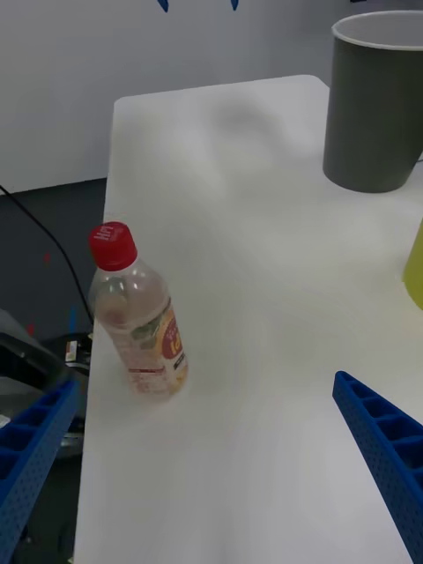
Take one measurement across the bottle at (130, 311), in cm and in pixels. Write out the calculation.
Real size ≈ 5.8 cm
Opposite edges: (104, 326), (168, 292)
Size in pixels = √((168 − 104)² + (326 − 292)²) = 72 px
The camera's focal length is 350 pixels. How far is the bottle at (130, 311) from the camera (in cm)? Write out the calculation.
Distance = focal length × real size ÷ size in pixels = 350 × 5.8 ÷ 72 = 28.2 cm
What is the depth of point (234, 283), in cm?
49.1
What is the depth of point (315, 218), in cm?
58.3
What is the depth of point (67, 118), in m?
1.783
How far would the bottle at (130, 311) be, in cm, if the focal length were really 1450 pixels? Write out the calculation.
Distance = focal length × real size ÷ size in pixels = 1450 × 5.8 ÷ 72 = 116.8 cm
